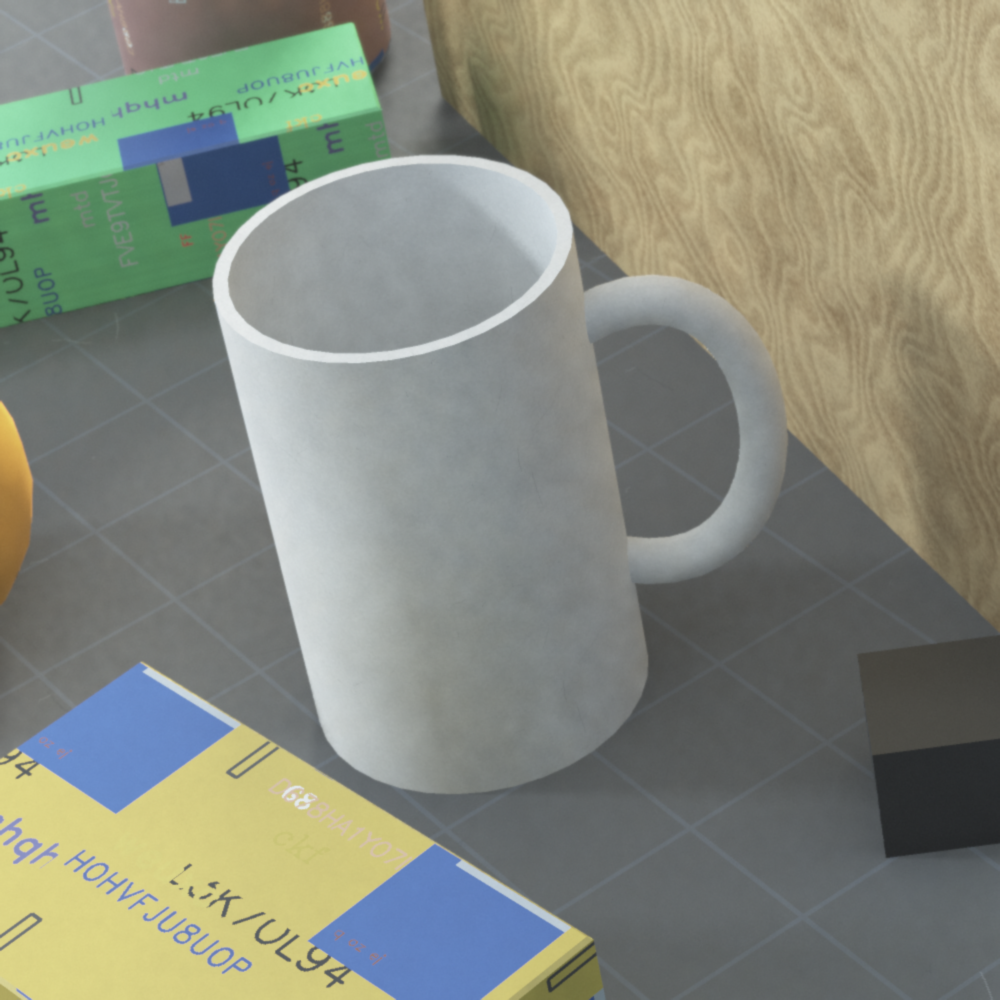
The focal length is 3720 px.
1. Guess how far the mug at pixel x=463, y=464 is from the lens.
A. 139.5cm
B. 72.5cm
C. 515.9cm
D. 268.3cm
B. 72.5cm
2. The mug at pixel x=463, y=464 width?
A. 10.7cm
B. 21.2cm
A. 10.7cm
